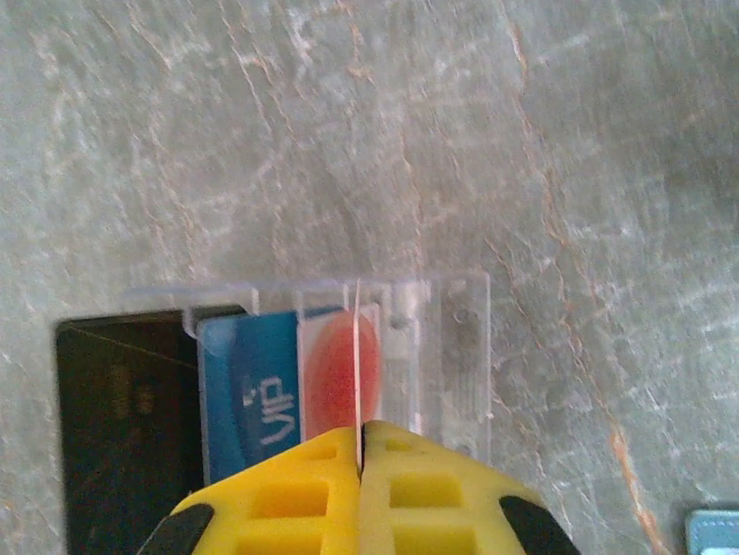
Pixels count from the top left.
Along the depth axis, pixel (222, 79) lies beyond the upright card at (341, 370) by 71 mm.
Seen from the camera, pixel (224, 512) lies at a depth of 61 mm.
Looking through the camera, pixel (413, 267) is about 205 mm away.
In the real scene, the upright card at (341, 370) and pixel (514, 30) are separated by 155 mm, point to point.
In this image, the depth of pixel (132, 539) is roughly 128 mm.
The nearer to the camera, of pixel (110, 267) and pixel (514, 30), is pixel (514, 30).
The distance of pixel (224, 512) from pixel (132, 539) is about 93 mm.
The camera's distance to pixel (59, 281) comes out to 263 mm.
